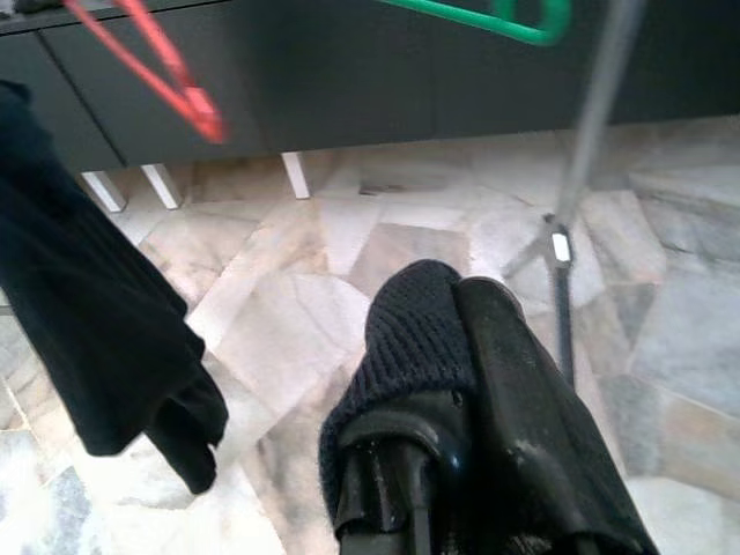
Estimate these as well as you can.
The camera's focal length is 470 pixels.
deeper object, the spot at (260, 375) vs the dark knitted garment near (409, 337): the spot at (260, 375)
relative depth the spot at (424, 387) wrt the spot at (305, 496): -27.9 in
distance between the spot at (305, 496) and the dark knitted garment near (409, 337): 31.4 in
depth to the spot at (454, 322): 2.8 in
